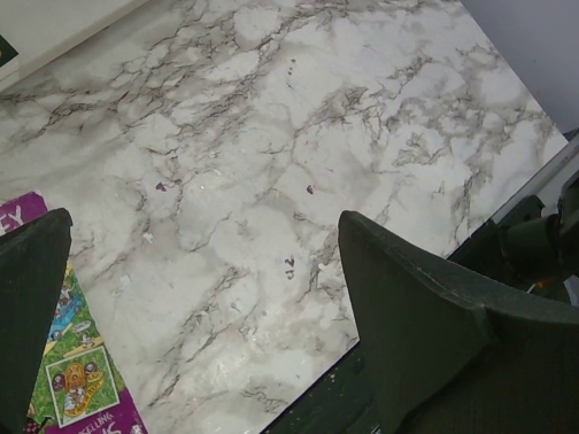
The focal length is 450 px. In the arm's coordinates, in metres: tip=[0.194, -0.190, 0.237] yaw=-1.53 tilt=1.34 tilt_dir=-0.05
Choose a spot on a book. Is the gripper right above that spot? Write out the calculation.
Book: at (80, 396)
Going straight down, the gripper lands at: (109, 311)
Gap right in the picture ≈ -0.016 m
Gap up in the picture ≈ -0.057 m
Picture right, in the arm's axes = (cos(yaw), sin(yaw)) = (cos(-1.53), sin(-1.53)) = (0.041, -0.999)
Picture up, in the arm's axes = (-sin(yaw), cos(yaw)) = (0.999, 0.041)
Move = gap right * picture right + gap up * picture up = -0.016 * (0.041, -0.999) + (-0.057) * (0.999, 0.041) = (-0.058, 0.014) m
Goal = tip + move = (0.194, -0.190) + (-0.058, 0.014) = (0.136, -0.176) m
Length of the move = sqrt((-0.058)^2 + 0.014^2) = 0.060 m
Lined up (within 0.02 m)? 0.060 >= 0.02, so no
